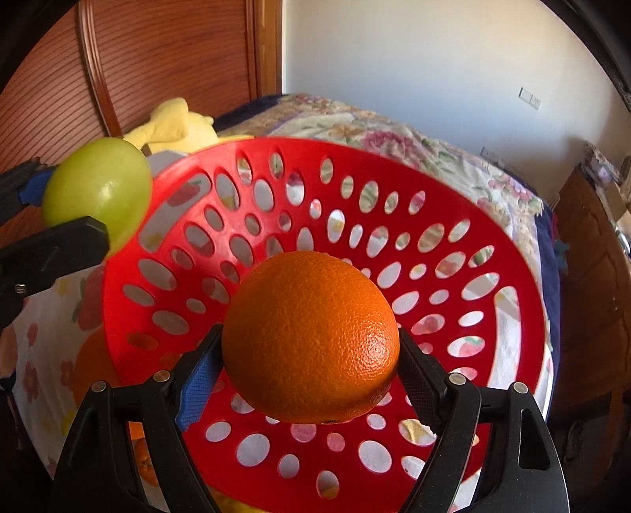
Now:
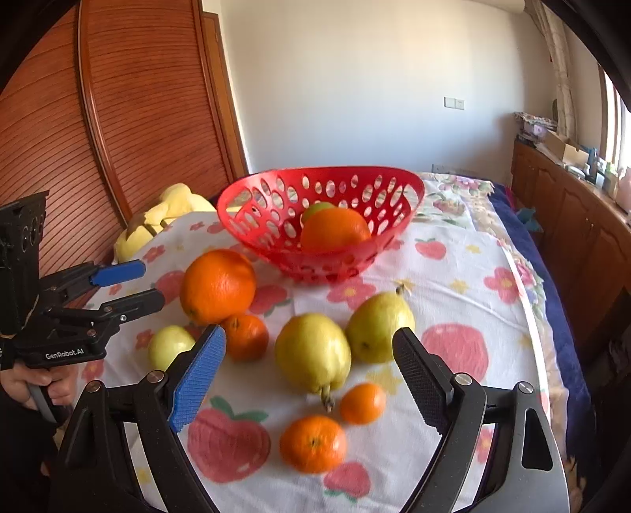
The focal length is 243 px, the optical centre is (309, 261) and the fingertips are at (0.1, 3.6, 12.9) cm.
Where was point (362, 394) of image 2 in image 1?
out of view
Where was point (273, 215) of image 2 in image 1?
[249, 226]
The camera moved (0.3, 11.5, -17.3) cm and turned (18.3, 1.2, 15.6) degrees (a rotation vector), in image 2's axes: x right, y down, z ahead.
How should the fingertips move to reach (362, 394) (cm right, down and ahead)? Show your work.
In image 1: out of view, so can't triangulate
Estimated depth ≈ 15.6 cm
Right of the camera ≈ 3.9 cm
Down from the camera ≈ 9.8 cm
From the fingertips = (right, down, depth) - fingertips = (3.9, 9.8, 15.6) - (0.1, 3.6, 12.9) = (3.8, 6.2, 2.7) cm
Is that point where the fingertips would close? no
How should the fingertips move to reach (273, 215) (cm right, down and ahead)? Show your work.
In image 1: (249, 226)
Lens distortion: small
With the camera's turn undone = (249, 226) rotated by (-18.3, -1.2, -15.6) degrees = (246, 322)
Disparity in y = 322 - 215 = 107 px
Pixels from centre = 322 - 261 = 61 px
Depth = (focal length * move down - pixels from centre * move ahead) / disparity = (243 * 11.5 - 61 * (-17.3)) / 107 = (2794.5 - (-1055.3)) / 107 = 3849.8 / 107 = 36.0 cm
Right of the camera = (x - centre x) * depth / focal length = (273 - 309) * 36.0 / 243 = -5.3 cm
Down from the camera = (y - centre y) * depth / focal length = (215 - 261) * 36.0 / 243 = -6.8 cm
From the fingertips = (right, down, depth) - fingertips = (-5.3, -6.8, 36.0) - (0.1, 3.6, 12.9) = (-5.4, -10.4, 23.1) cm
Is that point where the fingertips would close? no
